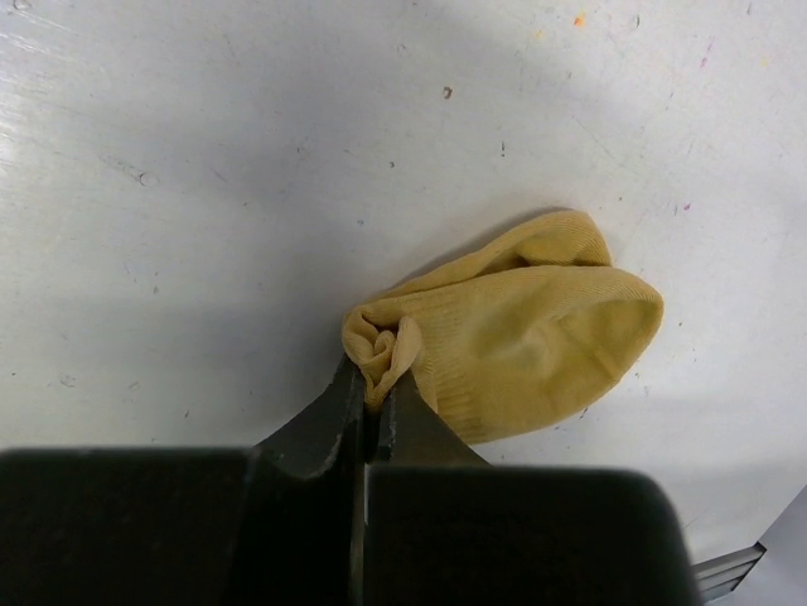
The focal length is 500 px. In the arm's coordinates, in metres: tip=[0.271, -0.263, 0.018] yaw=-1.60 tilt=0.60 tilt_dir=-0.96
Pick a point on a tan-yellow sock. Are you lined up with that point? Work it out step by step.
Tan-yellow sock: pixel (520, 331)
Going straight down, the gripper lands at: (367, 347)
Offset right in the image ~ 0.049 m
Offset up in the image ~ 0.000 m
Image right, in the arm's axes = (cos(yaw), sin(yaw)) = (cos(-1.60), sin(-1.60)) = (-0.029, -1.000)
Image up, in the arm's axes = (-sin(yaw), cos(yaw)) = (1.000, -0.029)
Move = offset right * image right + offset up * image up = 0.049 * (-0.029, -1.000) + 0.000 * (1.000, -0.029) = (-0.001, -0.049) m
New position = tip + move = (0.271, -0.263) + (-0.001, -0.049) = (0.270, -0.312) m
Distance to move = sqrt((-0.001)**2 + (-0.049)**2) = 0.049 m
Lined up (within 0.02 m)? 0.049 >= 0.02, so no
